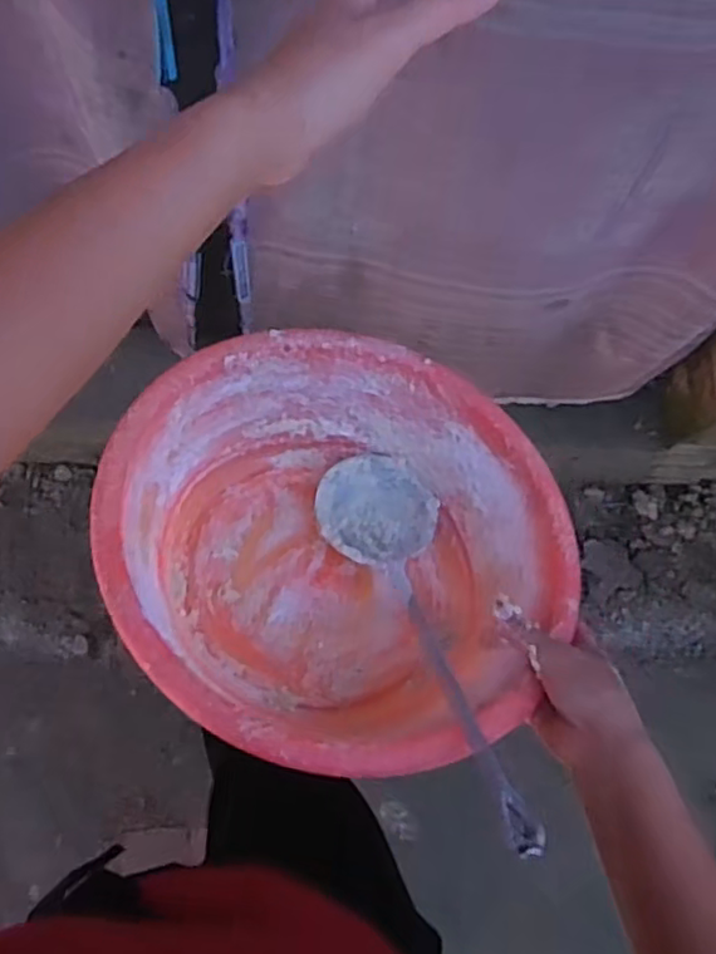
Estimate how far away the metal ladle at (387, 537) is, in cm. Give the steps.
Opposite edges: (323, 473), (545, 841)
Physical size ≈ 32.4 cm
Apparent size = sqrt((545 - 323)^2 + (841 - 473)^2) = 430 px
Focal length ≈ 770 px
Depth = focal length * physical size / apparent size = 770 * 32.4 / 430 = 58.0 cm
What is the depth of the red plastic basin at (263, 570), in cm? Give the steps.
Opposite edges: (92, 552), (578, 552)
Physical size ≈ 39.6 cm
Apparent size = 578 - 92 = 486 px
Depth = focal length * physical size / apparent size = 770 * 39.6 / 486 = 62.7 cm
